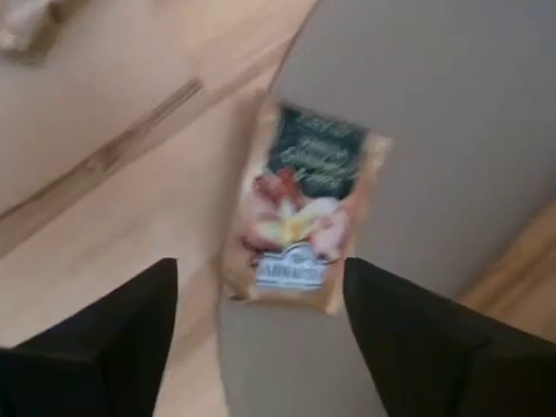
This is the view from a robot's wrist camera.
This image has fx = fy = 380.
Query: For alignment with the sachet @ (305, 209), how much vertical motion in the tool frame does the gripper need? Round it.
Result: Up by 1 cm
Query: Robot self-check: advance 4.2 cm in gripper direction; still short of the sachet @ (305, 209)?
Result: No
